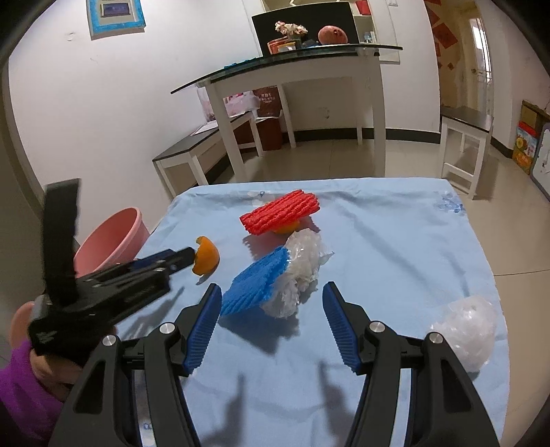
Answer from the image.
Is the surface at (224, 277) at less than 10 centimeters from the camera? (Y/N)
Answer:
N
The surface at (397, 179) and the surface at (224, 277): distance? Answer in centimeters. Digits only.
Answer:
29.4
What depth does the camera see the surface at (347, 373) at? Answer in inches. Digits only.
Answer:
5.4
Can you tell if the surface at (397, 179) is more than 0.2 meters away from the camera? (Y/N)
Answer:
Y
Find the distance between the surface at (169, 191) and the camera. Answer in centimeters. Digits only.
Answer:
121.3
